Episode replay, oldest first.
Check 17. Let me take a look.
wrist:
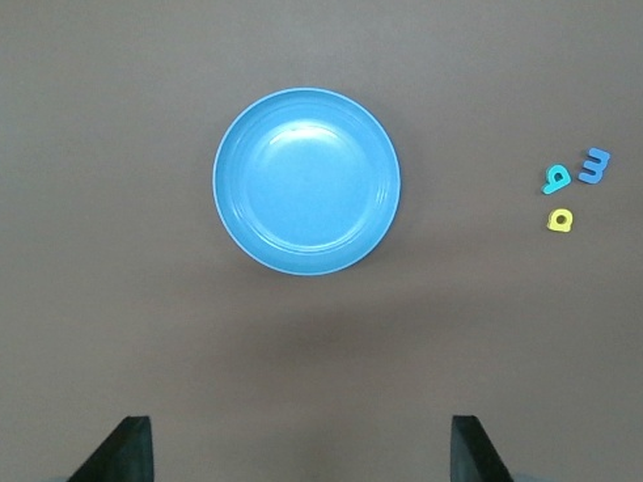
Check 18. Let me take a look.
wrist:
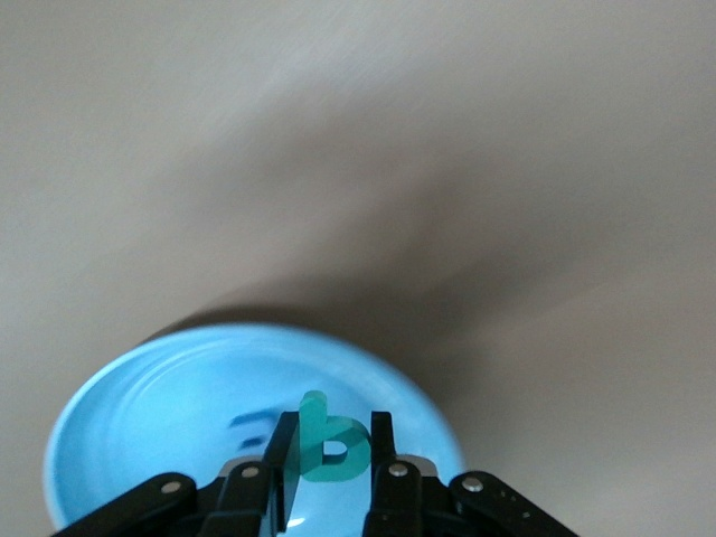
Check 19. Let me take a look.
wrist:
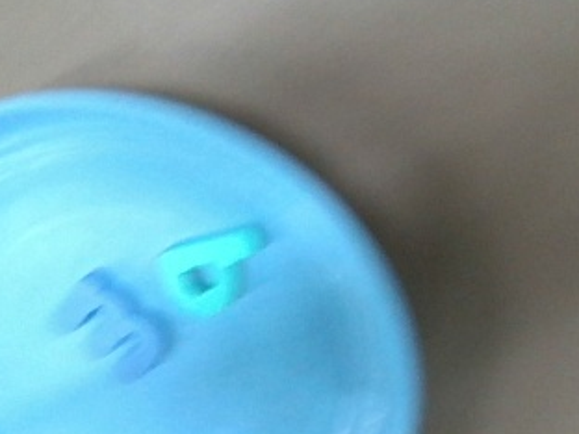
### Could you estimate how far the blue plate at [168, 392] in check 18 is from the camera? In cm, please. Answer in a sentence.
Along the camera's viewing axis, the blue plate at [168, 392] in check 18 is 20.5 cm out.

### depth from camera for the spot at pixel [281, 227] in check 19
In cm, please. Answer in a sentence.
The spot at pixel [281, 227] in check 19 appears at a camera distance of 22.2 cm.

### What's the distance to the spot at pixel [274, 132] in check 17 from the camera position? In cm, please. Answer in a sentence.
The camera depth at the spot at pixel [274, 132] in check 17 is 54.1 cm.

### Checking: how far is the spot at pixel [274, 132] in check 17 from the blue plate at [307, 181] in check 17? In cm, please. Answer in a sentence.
Between the spot at pixel [274, 132] in check 17 and the blue plate at [307, 181] in check 17, the distance is 6.2 cm.

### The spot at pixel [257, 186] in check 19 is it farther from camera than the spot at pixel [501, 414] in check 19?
nope

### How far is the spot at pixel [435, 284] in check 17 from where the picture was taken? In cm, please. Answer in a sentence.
Looking through the camera, the spot at pixel [435, 284] in check 17 is about 57.4 cm away.

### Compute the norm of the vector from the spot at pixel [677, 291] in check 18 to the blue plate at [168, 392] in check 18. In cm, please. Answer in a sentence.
The distance separating the spot at pixel [677, 291] in check 18 and the blue plate at [168, 392] in check 18 is roughly 24.5 cm.

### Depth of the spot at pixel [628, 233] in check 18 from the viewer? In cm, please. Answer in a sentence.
By my estimate, the spot at pixel [628, 233] in check 18 is 19.2 cm from the camera.

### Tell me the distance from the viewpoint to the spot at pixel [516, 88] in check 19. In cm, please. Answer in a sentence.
In camera coordinates, the spot at pixel [516, 88] in check 19 has a depth of 21.7 cm.

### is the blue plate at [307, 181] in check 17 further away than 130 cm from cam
nope

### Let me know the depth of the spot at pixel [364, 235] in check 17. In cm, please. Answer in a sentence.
Measured from the camera, the spot at pixel [364, 235] in check 17 is 54.9 cm away.

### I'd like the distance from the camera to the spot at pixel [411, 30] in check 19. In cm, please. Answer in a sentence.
The spot at pixel [411, 30] in check 19 lies at roughly 21.4 cm from the camera.

